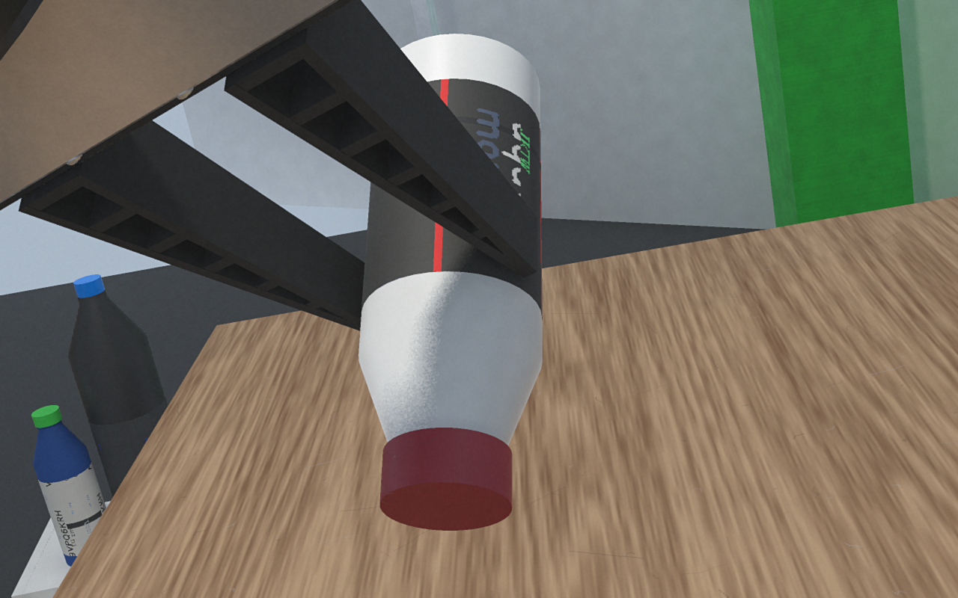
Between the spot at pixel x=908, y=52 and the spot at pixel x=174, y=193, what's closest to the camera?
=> the spot at pixel x=174, y=193
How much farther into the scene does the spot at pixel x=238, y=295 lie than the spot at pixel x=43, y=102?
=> 386 cm
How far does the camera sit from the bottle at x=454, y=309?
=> 29 cm
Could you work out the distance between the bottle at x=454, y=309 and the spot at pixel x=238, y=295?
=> 388 cm
